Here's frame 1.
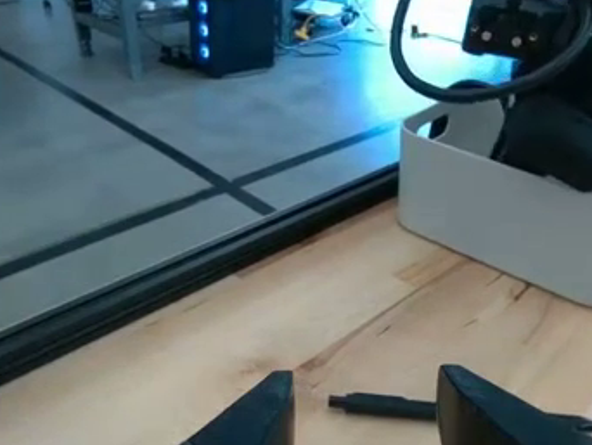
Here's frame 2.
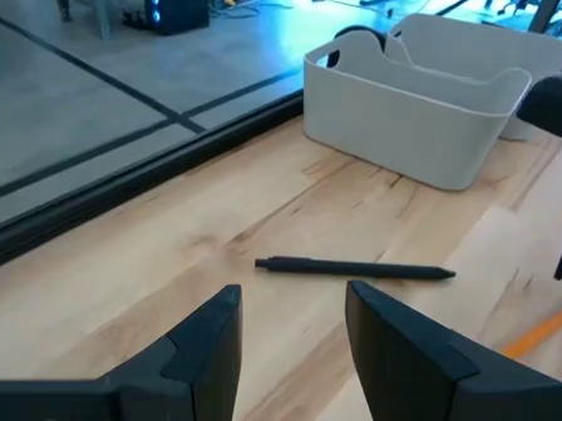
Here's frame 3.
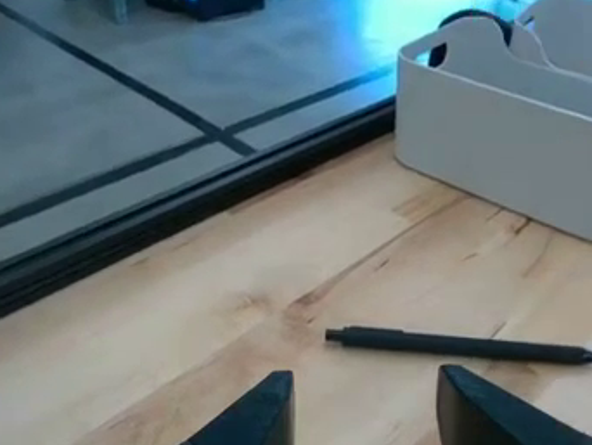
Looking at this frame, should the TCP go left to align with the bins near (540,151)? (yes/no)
no
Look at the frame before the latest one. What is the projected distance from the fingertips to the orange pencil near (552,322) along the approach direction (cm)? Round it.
14
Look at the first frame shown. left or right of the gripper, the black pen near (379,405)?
right
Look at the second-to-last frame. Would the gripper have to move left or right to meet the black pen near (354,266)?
right
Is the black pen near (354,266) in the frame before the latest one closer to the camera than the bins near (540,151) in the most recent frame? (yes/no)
yes
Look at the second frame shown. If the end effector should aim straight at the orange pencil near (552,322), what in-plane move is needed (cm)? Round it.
right: 19 / down: 10
